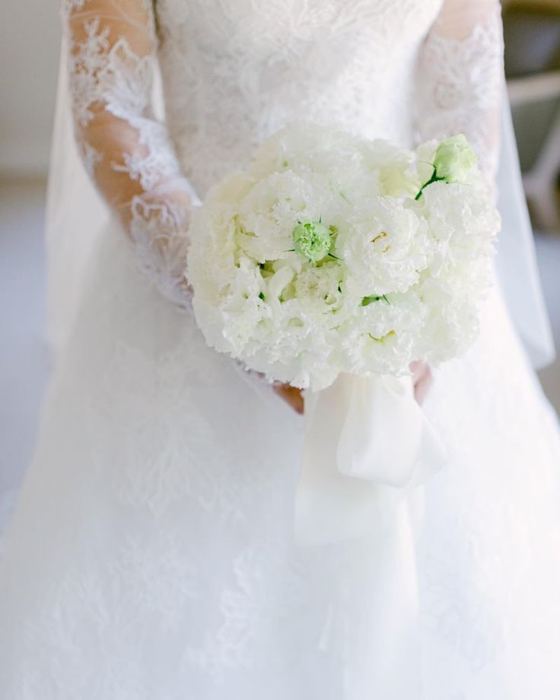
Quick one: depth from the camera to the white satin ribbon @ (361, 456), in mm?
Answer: 1045
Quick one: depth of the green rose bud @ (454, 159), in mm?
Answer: 977
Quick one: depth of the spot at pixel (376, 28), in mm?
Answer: 1180
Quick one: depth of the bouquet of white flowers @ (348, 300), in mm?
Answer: 931
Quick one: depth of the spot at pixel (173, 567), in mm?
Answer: 1156
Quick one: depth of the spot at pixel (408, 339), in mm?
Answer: 955
